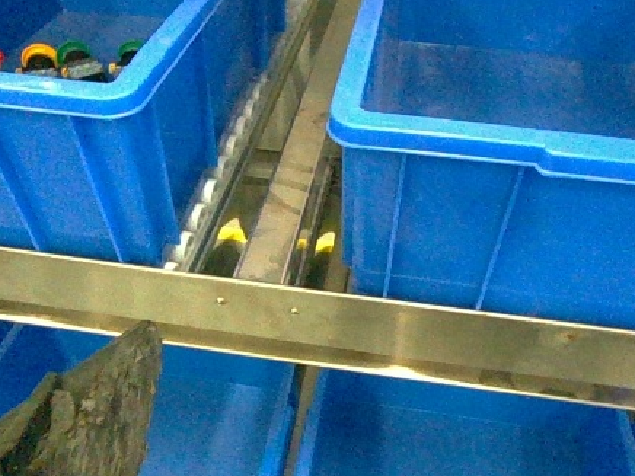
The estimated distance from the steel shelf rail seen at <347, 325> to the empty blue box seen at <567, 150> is 0.18 m.
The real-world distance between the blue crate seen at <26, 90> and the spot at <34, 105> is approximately 0.01 m.
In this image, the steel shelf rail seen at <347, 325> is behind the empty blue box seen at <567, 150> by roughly 0.09 m.
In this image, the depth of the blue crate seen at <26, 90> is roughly 0.33 m.
